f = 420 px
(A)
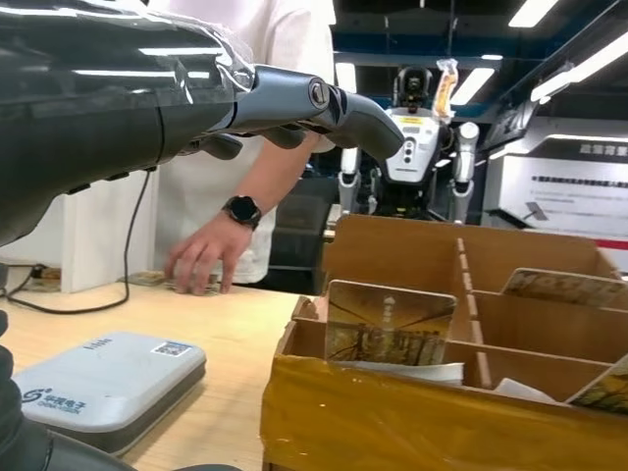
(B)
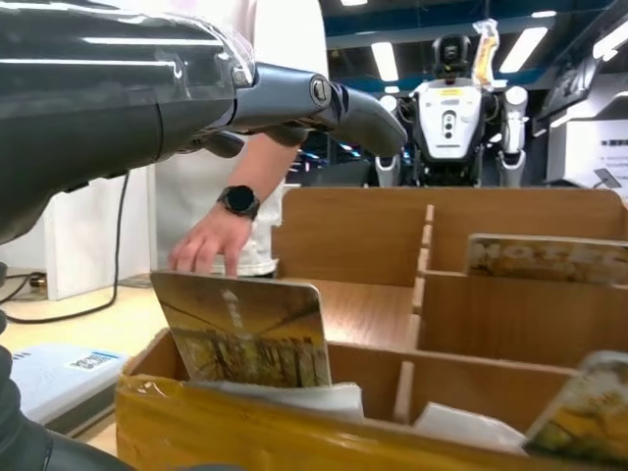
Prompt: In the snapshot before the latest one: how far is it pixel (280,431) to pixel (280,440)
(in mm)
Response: About 4 mm, straight-line.

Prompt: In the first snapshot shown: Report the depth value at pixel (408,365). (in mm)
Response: About 205 mm from the camera.

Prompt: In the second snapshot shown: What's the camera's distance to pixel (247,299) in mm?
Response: Maybe 127 mm.

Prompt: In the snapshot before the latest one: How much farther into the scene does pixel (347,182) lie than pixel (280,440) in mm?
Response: The gap is 2034 mm.

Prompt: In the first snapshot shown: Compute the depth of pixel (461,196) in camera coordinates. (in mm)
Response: Depth: 2161 mm.

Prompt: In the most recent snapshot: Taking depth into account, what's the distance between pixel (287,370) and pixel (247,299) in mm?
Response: Somewhere around 30 mm.

